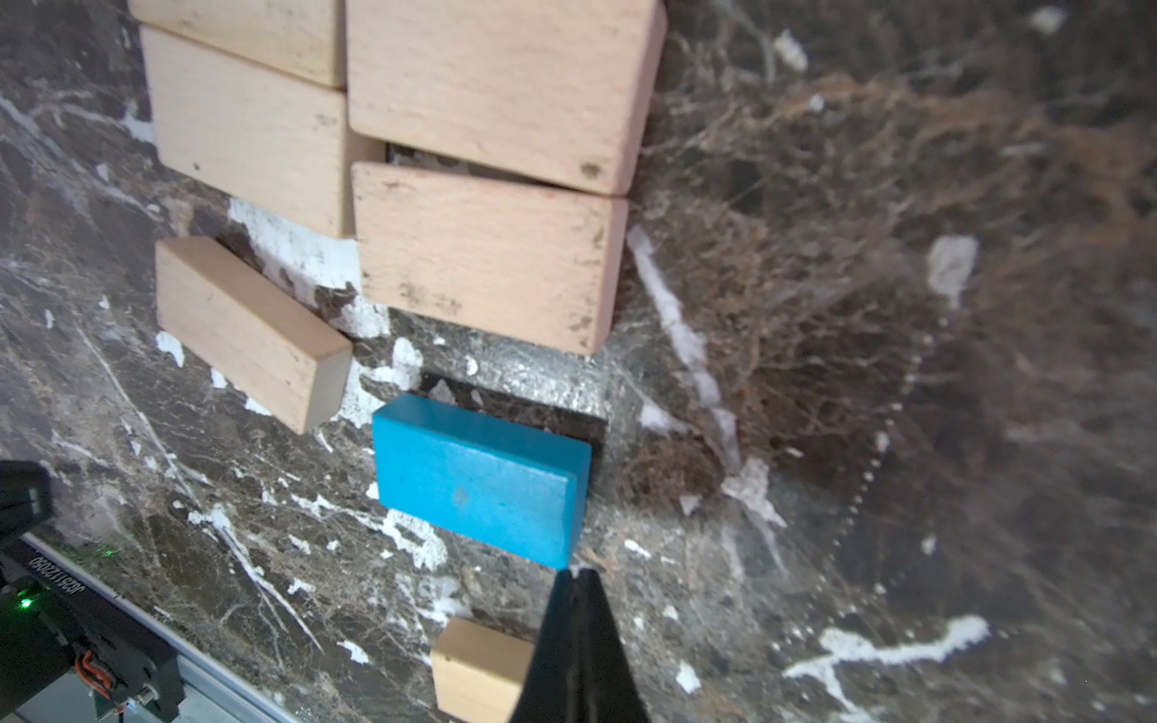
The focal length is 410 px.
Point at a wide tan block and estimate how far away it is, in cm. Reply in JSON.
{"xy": [255, 335], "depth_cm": 11.8}
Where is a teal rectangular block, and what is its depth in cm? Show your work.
Location: (484, 475)
Edges: (460, 533), (492, 417)
Size in the image = √((492 − 460)² + (533 − 417)²) = 120 px
Actual size ≈ 3.2 cm
Distance from the camera = focal length × actual size ÷ size in the image = 410 × 3.2 ÷ 120 = 10.9 cm
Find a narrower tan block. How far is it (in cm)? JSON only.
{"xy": [500, 257], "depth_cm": 8.4}
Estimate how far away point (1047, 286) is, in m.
0.070
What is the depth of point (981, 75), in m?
0.064
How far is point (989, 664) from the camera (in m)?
0.094
